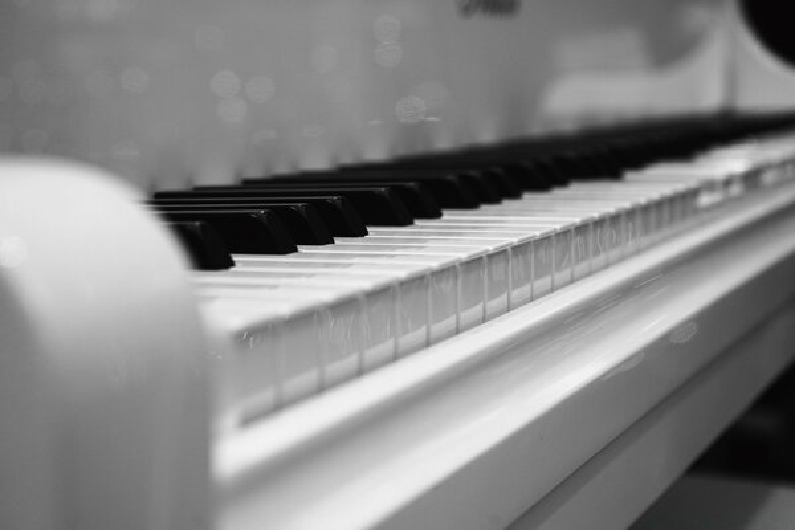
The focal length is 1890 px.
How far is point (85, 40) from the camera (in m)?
0.576
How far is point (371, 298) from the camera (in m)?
0.447
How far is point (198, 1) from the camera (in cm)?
64.5
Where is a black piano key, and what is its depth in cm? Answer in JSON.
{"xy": [362, 202], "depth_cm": 59.3}
